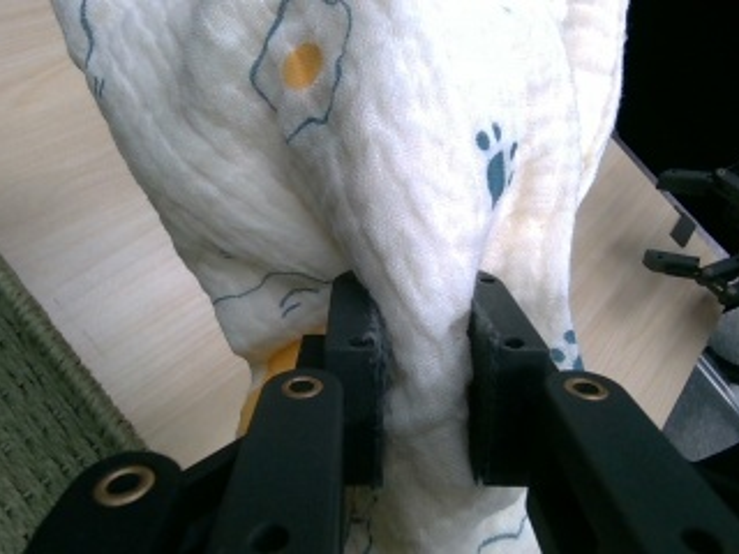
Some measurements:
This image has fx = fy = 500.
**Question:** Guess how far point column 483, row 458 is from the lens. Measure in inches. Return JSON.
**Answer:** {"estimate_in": 3.2}

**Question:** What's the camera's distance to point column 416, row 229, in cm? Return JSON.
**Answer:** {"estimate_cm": 8.3}

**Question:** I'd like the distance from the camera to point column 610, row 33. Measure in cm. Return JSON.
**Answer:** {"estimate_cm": 11.1}

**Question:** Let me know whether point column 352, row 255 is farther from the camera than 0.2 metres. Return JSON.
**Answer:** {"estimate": false}

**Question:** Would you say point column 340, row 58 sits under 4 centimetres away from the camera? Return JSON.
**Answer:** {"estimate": false}

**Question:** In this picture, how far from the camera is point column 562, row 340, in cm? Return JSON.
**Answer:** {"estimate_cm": 10.8}

